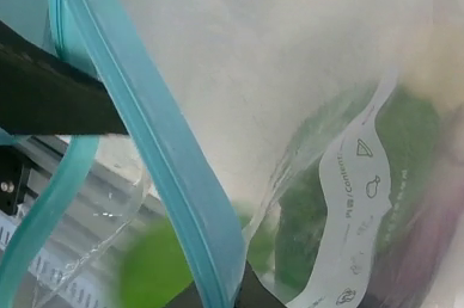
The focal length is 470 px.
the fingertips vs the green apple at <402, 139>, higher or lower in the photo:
lower
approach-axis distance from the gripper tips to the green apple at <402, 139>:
15 cm
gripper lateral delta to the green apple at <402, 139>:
12 cm to the right
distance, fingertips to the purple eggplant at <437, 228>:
21 cm
